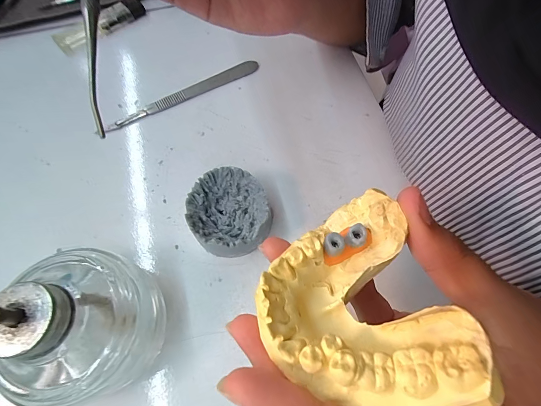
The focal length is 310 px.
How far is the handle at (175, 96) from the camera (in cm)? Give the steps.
Edges: (105, 127), (258, 63)
True size ≈ 13.5 cm
Size in pixels = √((258 - 105)² + (127 - 63)²) = 166 px
Depth = focal length · true size / size in pixels = 310 · 13.5 / 166 = 25.2 cm
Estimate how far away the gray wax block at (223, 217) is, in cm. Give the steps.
Edges: (229, 166), (229, 258)
True size ≈ 5.9 cm
Size in pixels = 258 - 166 = 92 px
Depth = focal length · true size / size in pixels = 310 · 5.9 / 92 = 19.9 cm
